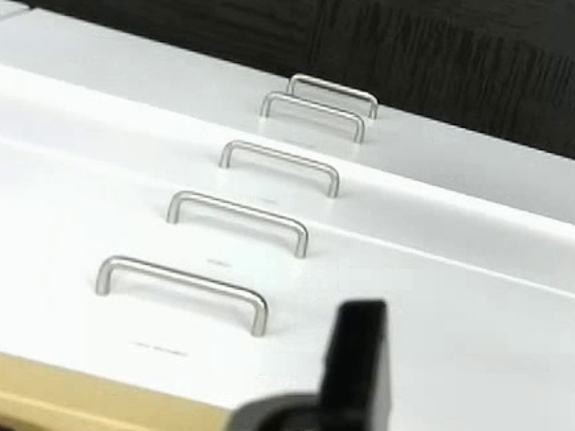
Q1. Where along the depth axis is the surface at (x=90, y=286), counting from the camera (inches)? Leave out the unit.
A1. 26.3

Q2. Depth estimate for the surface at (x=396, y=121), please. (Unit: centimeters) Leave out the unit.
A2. 117.7

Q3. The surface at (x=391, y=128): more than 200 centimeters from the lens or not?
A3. No.

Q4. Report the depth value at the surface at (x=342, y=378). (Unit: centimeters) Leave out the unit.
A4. 13.0

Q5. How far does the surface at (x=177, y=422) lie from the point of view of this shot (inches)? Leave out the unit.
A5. 21.5

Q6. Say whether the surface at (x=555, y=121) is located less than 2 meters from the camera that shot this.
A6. Yes.

